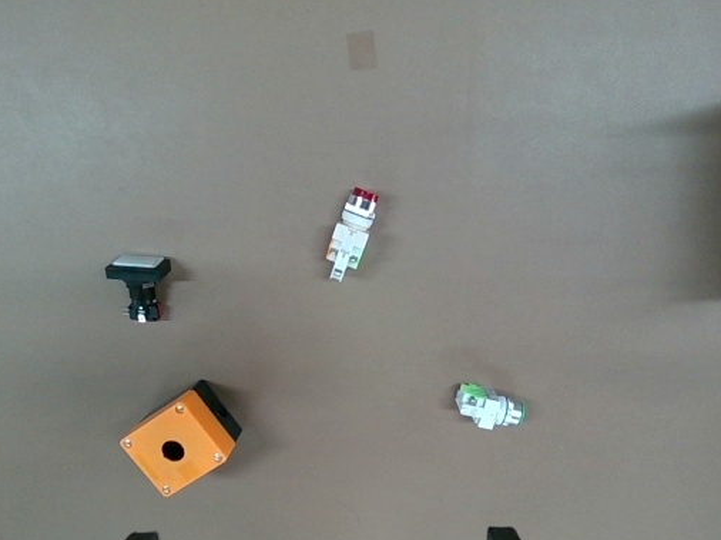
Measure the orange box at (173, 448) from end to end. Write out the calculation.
True span ≈ 9.6 cm
Edge pixels: (142, 472), (226, 410)
Span in the image = √((226 − 142)² + (472 − 410)²) = 104 px
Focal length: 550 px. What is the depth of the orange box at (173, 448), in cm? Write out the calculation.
Distance from the camera = focal length × true span ÷ span in the image = 550 × 9.6 ÷ 104 = 50.8 cm
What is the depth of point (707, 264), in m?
0.513
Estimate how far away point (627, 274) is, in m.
0.518
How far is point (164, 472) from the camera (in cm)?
52.4
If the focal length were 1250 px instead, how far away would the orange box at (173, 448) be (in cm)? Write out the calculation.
Distance from the camera = focal length × true span ÷ span in the image = 1250 × 9.6 ÷ 104 = 115.4 cm
